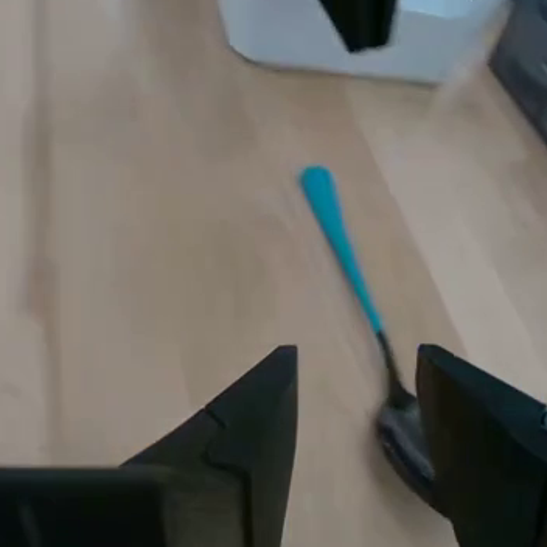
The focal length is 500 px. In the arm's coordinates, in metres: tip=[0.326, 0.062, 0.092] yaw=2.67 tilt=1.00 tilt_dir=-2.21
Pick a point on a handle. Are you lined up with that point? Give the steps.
Handle: pixel (316, 176)
Spot straight below the gripper: (266, 477)
Offset right in the image ≈ 0.021 m
Offset up in the image ≈ 0.171 m
Image right, in the arm's axes = (cos(yaw), sin(yaw)) = (cos(2.67), sin(2.67)) = (-0.891, 0.454)
Image up, in the arm's axes = (-sin(yaw), cos(yaw)) = (-0.454, -0.891)
Move = offset right × image right + offset up × image up = 0.021 × (-0.891, 0.454) + 0.171 × (-0.454, -0.891) = (-0.096, -0.143) m
New position = tip + move = (0.326, 0.062) + (-0.096, -0.143) = (0.230, -0.081) m
Distance to move = √((-0.096)² + (-0.143)²) = 0.172 m
Lined up (within 0.02 m)? 0.172 ≥ 0.02, so no
